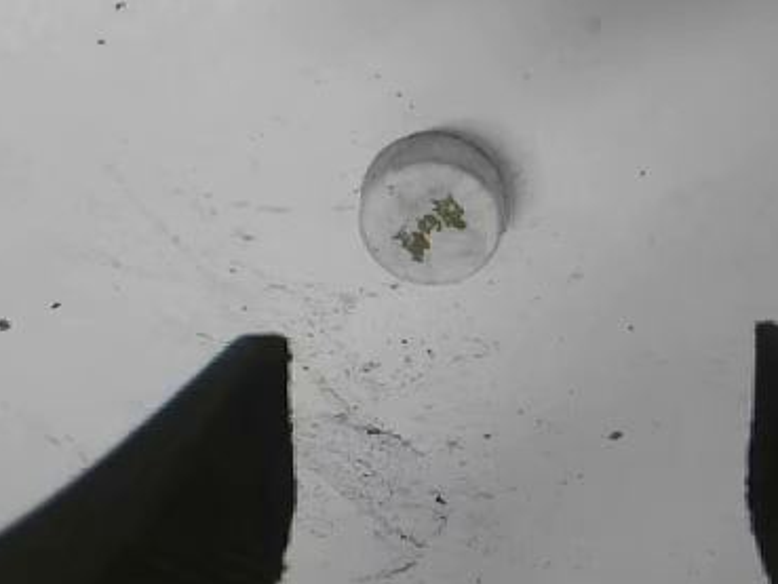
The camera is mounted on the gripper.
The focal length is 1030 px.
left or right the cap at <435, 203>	Left
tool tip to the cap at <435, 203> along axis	8.3 centimeters
